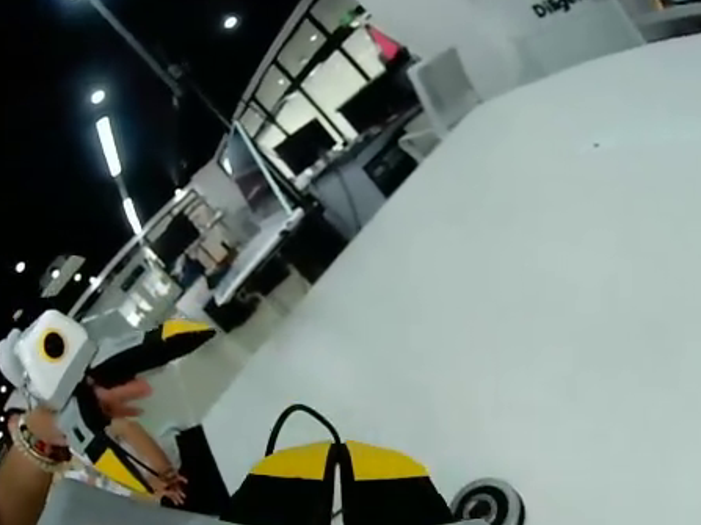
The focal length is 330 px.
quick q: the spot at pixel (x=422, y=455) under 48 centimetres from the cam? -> Yes
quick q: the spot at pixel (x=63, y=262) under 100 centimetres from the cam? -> No
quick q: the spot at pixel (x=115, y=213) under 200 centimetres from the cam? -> No
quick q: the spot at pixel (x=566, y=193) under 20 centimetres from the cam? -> No
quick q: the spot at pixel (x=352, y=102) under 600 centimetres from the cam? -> Yes
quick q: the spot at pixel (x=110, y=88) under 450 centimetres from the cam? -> Yes
